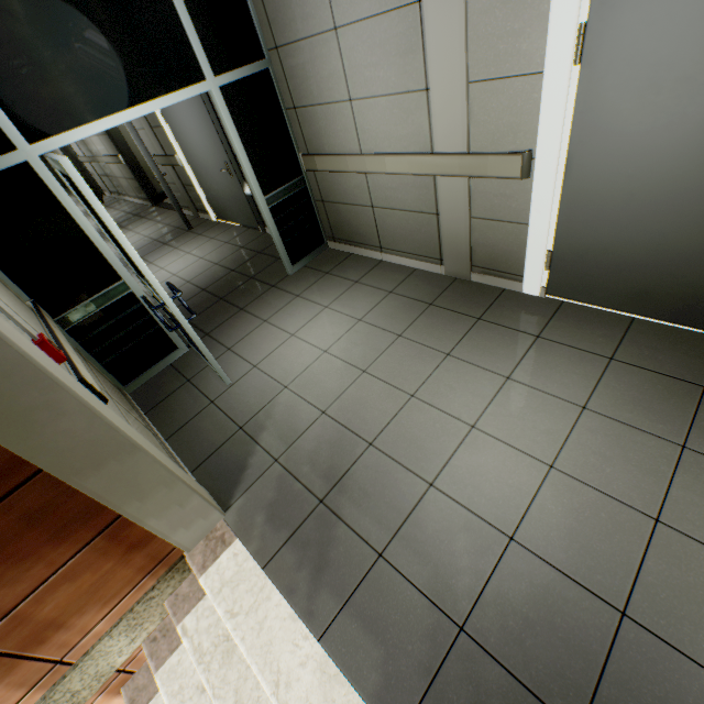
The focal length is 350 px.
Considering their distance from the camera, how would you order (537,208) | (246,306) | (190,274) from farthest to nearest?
1. (190,274)
2. (246,306)
3. (537,208)

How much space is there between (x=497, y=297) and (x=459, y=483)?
1843mm

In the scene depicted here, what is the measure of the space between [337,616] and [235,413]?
1.73m

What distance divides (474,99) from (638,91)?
971mm

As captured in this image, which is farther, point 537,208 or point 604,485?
point 537,208

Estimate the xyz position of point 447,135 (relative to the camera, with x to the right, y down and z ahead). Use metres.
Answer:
(0.74, -1.69, 2.75)

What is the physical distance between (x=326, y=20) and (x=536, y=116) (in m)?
1.88

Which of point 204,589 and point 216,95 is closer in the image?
point 204,589

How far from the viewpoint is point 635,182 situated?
2164 millimetres

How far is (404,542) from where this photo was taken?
1.98 m

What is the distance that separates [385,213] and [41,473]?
343cm

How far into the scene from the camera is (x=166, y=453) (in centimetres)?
261

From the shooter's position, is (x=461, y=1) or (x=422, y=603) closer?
(x=422, y=603)

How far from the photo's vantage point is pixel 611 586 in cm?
163

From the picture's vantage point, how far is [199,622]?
2.11m

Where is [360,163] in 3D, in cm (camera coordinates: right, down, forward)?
(8, -186, 347)

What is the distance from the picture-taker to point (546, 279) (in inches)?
118

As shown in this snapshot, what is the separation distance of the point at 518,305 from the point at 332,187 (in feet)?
7.95

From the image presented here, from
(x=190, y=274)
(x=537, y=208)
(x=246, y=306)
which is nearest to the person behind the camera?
(x=537, y=208)

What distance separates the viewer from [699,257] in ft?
7.19

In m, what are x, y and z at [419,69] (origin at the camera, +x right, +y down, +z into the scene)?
(0.50, -2.08, 2.60)

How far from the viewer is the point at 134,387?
11.8 feet

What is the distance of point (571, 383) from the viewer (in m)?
2.43
